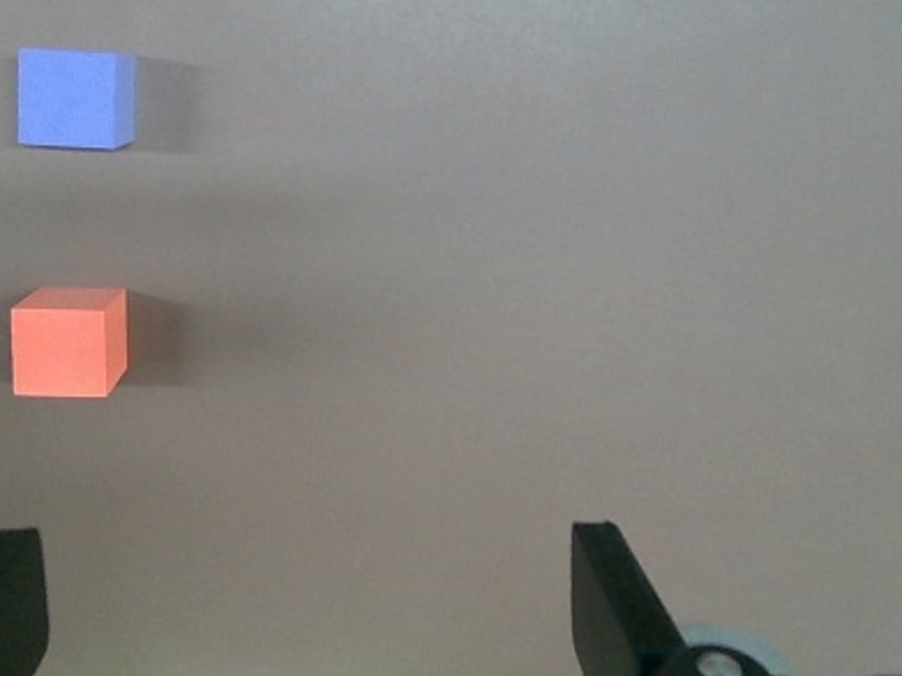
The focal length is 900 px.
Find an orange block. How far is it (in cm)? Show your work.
Pixel: (68, 328)
Edges: (12, 342), (125, 342)
Size in pixels = 125 - 12 = 113 px
Physical size ≈ 7.3 cm
Depth = focal length × physical size / size in pixels = 900 × 7.3 / 113 = 58.1 cm
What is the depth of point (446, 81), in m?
0.621
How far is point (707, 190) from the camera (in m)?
0.639
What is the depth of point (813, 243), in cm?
64.8
